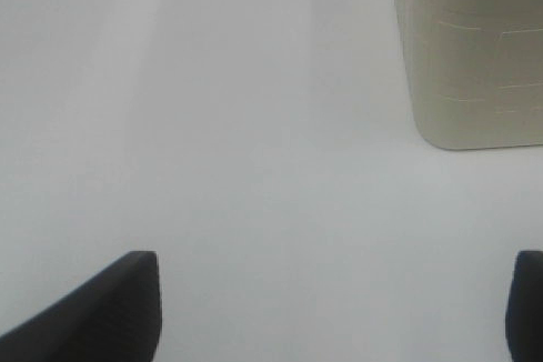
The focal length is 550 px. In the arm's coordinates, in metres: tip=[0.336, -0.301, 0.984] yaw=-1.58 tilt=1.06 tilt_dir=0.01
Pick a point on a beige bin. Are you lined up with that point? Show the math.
Beige bin: pixel (534, 44)
Going straight down, the gripper lands: below the picture
Offset right in the picture ≈ 0.120 m
Offset up in the picture ≈ 0.207 m
Picture right, in the arm's axes = (cos(yaw), sin(yaw)) = (cos(-1.58), sin(-1.58)) = (-0.009, -1.000)
Picture up, in the arm's axes = (-sin(yaw), cos(yaw)) = (1.000, -0.009)
Move = offset right × picture right + offset up × picture up = 0.120 × (-0.009, -1.000) + 0.207 × (1.000, -0.009) = (0.206, -0.122) m
New position = tip + move = (0.336, -0.301) + (0.206, -0.122) = (0.542, -0.423) m
Length of the move = √(0.206² + (-0.122)²) = 0.239 m
Lined up (within 0.02 m)? 0.239 ≥ 0.02, so no
